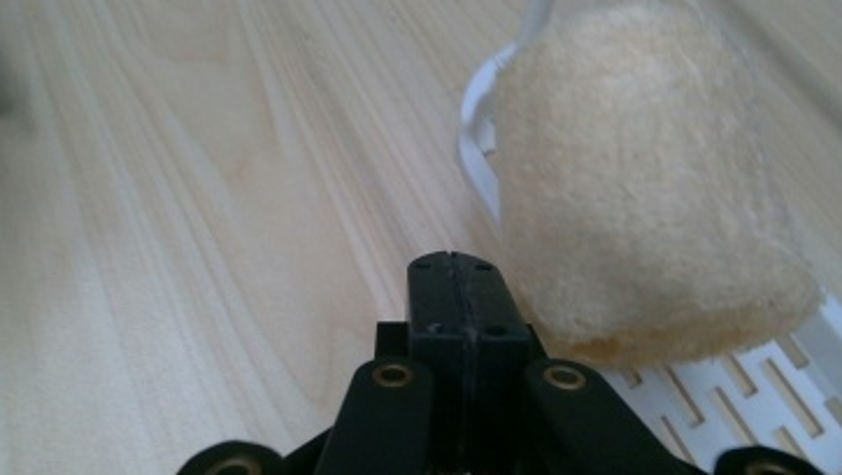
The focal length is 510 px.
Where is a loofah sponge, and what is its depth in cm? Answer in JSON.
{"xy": [659, 273], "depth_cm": 10.4}
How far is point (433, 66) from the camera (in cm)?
18.9
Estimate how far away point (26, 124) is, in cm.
18.5
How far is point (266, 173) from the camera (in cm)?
17.4
